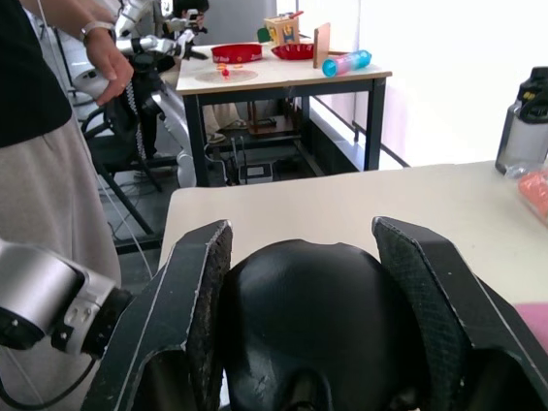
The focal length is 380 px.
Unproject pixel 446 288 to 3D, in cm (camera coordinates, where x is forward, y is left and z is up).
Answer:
(6.4, -2.9, -1.4)

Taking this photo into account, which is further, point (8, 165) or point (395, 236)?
point (8, 165)

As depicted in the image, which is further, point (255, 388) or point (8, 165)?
point (8, 165)

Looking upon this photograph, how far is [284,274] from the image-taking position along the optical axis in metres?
0.077

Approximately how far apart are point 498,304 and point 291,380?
0.036 meters

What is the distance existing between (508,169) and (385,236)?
0.782 metres

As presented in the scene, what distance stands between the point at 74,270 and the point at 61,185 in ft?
1.456

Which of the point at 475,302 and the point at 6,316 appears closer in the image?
the point at 475,302

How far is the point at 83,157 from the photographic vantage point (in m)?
0.751

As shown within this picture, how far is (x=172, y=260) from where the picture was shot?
0.245 feet

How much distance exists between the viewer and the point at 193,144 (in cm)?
143.1

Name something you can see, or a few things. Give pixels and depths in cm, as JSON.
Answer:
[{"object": "black T-handle", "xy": [309, 341], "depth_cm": 6.6}]

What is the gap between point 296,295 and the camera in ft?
0.239

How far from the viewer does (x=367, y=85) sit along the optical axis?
1.458 meters

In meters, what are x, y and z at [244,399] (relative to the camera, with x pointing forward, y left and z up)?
(0.065, 0.005, -0.034)

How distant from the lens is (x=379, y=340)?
6.8 centimetres

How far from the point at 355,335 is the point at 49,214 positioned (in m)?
0.694

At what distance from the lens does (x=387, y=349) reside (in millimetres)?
67
